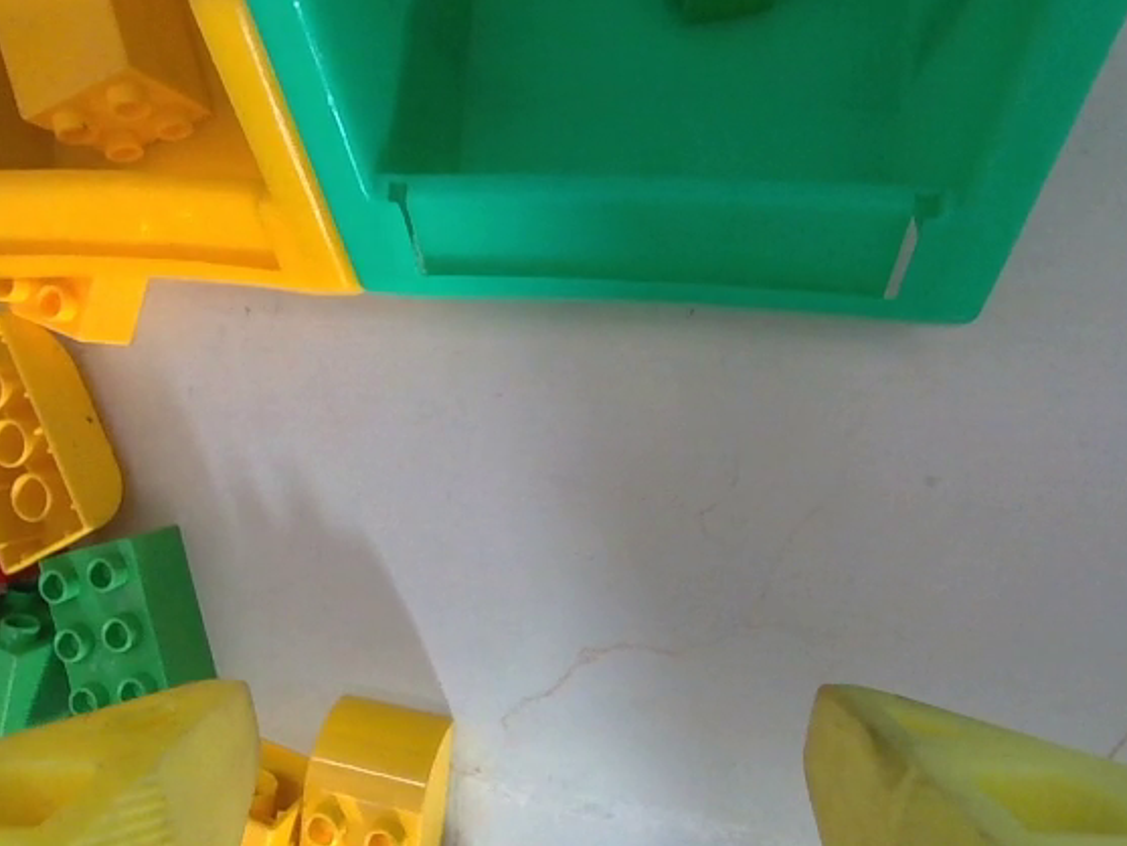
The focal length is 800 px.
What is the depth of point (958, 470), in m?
0.17
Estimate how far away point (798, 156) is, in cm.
17.3
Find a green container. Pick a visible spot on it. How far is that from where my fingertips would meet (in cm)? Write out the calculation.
Where the fingertips would meet: pixel (533, 721), depth ≈ 9.4 cm
Green container: pixel (523, 128), depth ≈ 18.8 cm
Forward = object depth - fingertip depth = 18.8 - 9.4 = 9.4 cm
Right of the fingertips ≈ -0.1 cm
Down from the fingertips ≈ -10.7 cm
Distance = √(forward² + right² + down²) = √(9.4² + (-0.1)² + (-10.7)²) = 14.2 cm
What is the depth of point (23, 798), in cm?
7.2
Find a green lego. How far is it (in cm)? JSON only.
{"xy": [124, 600], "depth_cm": 20.7}
